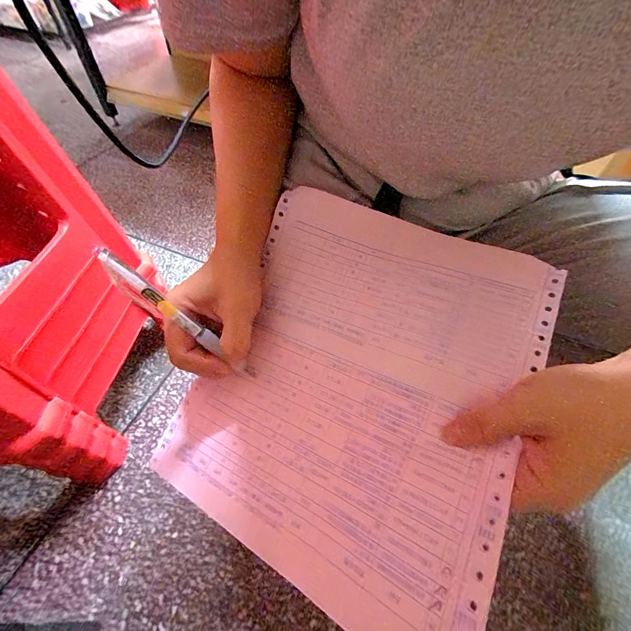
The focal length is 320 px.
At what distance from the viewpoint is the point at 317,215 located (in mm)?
294

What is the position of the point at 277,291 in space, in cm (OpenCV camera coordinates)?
(-3.4, -2.1, 28.4)

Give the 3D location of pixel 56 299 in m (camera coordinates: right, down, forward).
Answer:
(-0.288, -0.017, 0.355)

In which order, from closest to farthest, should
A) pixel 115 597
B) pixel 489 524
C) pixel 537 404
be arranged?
pixel 489 524
pixel 537 404
pixel 115 597

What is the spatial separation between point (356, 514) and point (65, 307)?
38.2 cm

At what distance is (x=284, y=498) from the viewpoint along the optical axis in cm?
21.7

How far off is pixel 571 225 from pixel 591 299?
71mm

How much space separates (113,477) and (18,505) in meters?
0.121

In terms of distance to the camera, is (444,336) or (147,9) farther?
(147,9)

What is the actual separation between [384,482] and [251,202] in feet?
0.832

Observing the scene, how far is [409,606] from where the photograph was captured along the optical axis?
16.0 cm

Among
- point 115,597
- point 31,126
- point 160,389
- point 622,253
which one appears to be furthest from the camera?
point 160,389

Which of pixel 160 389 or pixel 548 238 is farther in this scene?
pixel 160 389

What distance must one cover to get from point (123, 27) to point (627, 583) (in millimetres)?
2898

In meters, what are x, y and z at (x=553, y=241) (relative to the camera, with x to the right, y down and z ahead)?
(0.214, -0.067, 0.288)

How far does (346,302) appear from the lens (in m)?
0.271

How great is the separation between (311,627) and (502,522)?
14.23 inches

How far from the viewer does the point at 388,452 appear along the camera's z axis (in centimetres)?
21.1

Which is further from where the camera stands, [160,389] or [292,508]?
[160,389]

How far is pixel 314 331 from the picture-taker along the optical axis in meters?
0.266

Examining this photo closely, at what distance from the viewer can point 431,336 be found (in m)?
0.233

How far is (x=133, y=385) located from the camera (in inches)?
21.70

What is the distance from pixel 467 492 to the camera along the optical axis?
18.0 cm
